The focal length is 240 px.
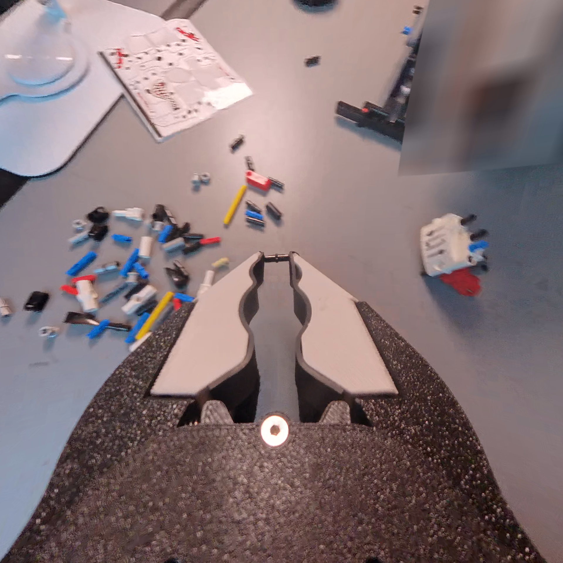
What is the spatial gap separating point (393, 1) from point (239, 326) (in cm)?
42.6

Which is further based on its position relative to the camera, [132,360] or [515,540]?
[132,360]

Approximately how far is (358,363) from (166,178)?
0.726 feet

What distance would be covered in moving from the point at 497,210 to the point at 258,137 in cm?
22.6

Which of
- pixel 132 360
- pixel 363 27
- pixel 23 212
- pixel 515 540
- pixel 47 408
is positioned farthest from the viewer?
pixel 363 27

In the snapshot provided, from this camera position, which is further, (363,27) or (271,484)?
(363,27)

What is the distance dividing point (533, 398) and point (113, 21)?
0.523 meters

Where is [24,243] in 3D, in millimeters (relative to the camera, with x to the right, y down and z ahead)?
(-208, -30, 191)

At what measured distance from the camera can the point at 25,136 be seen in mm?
215

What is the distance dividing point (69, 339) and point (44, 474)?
0.083 m

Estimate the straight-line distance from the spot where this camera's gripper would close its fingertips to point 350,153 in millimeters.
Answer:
143

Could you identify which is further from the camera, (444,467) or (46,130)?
(46,130)

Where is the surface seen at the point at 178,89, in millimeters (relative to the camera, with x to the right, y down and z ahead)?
(-102, -190, 234)

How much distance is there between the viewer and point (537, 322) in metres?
0.183

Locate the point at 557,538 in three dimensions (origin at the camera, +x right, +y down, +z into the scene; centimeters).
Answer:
(17.2, 15.9, 14.7)

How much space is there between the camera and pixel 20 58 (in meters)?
0.228

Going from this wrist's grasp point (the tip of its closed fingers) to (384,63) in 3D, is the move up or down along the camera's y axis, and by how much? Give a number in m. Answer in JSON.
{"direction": "up", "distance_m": 0.220}

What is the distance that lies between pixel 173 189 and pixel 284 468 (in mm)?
222

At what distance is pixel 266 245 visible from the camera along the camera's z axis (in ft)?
0.643

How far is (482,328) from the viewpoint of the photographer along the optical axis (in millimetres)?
181

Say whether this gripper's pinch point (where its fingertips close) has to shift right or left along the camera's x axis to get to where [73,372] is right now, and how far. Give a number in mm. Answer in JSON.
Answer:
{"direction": "left", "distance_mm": 146}

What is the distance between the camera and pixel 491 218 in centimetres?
20.6

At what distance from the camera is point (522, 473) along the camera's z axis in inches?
6.13

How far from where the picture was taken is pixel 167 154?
21.8 cm

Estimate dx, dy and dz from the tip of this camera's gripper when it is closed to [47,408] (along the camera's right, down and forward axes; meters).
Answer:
(-0.158, 0.100, 0.007)

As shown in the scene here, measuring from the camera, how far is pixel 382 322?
0.286ft

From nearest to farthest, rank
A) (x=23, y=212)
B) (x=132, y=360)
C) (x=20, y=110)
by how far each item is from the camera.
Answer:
(x=132, y=360) < (x=23, y=212) < (x=20, y=110)
